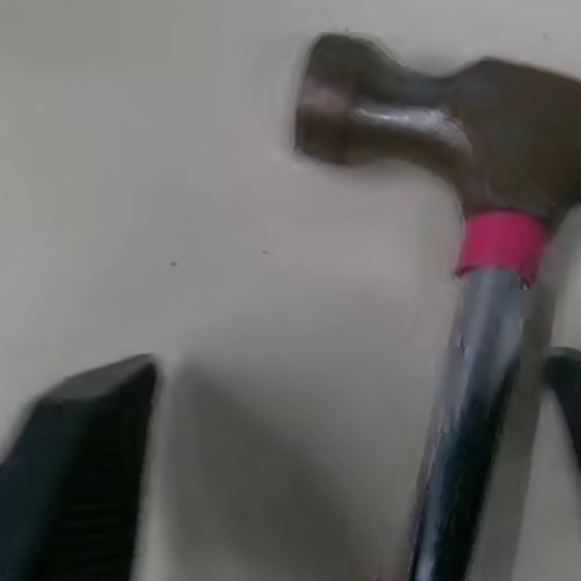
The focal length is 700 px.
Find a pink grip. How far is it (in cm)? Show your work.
Location: (499, 238)
Edges: (464, 238), (542, 250)
Apparent size = √((542 - 464)² + (250 - 238)²) = 79 px
True size ≈ 1.0 cm
Depth = focal length × true size / apparent size = 700 × 1.0 / 79 = 8.9 cm
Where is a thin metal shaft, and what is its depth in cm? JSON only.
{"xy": [483, 353], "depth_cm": 9.2}
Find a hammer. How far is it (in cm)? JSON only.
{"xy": [531, 143], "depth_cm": 9.2}
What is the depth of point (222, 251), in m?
0.103
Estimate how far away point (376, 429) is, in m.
0.093
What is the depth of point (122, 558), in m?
0.084
